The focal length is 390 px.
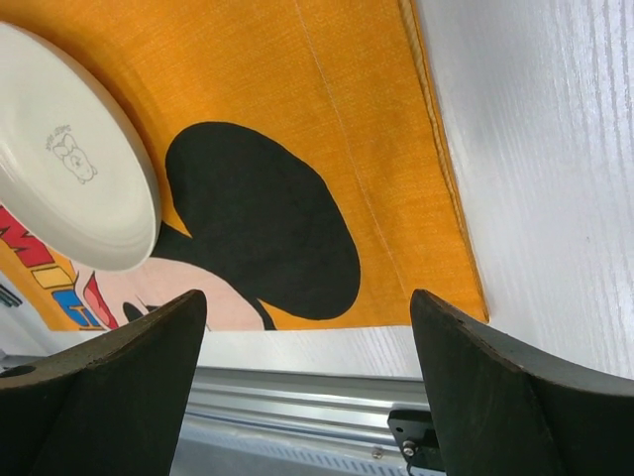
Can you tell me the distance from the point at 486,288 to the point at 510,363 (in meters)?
0.164

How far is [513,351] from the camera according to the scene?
8.7 centimetres

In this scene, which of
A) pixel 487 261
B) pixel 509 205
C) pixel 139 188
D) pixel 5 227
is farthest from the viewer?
pixel 5 227

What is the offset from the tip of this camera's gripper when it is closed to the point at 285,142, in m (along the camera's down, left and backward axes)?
(-0.078, 0.014, -0.077)

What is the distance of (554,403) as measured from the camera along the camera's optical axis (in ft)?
0.202

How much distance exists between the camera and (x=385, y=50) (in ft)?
0.578

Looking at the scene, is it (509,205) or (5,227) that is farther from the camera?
(5,227)

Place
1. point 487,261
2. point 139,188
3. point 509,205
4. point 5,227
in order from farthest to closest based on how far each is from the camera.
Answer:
point 5,227 > point 139,188 > point 487,261 > point 509,205

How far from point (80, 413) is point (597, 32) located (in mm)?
204

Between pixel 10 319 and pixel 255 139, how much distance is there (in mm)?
596

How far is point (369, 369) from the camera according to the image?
0.319 m

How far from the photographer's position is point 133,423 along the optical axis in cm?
8.8

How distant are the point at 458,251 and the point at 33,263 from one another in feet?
1.544

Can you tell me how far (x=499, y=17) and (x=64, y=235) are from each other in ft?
1.232

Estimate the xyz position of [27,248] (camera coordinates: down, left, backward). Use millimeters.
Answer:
(8, 328, -434)

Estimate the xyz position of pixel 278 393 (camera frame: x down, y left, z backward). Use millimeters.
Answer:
(155, 39, -396)

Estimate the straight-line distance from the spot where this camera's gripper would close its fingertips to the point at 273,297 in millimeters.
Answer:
166

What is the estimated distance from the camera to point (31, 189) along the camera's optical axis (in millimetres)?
346

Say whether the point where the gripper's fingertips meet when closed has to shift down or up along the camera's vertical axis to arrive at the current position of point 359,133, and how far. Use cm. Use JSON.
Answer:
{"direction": "up", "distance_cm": 7.7}

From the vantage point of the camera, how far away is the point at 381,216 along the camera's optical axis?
0.229m

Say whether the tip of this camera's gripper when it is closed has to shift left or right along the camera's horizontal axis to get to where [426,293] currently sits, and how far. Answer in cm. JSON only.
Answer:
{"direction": "right", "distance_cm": 4.2}

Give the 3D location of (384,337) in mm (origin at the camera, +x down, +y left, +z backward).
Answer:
(72, -51, -290)

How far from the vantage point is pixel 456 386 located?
10.3 centimetres

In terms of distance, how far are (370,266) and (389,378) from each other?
0.389 feet

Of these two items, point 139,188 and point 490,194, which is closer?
point 490,194

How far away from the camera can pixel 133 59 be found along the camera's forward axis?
0.768 feet
